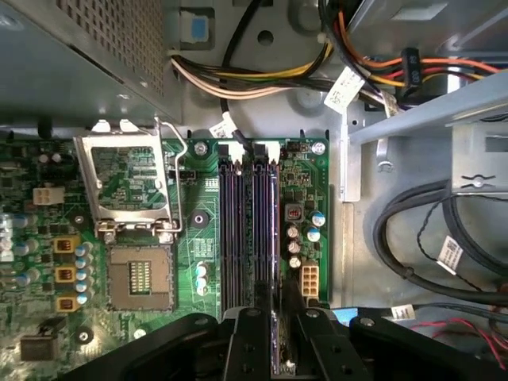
Sweeping your eyes across this photo in one direction, from which side, right or left, should you start so that the processor socket is seen before the ram?
left
Would cropping away the right half of the photo leave the processor socket in it?
yes
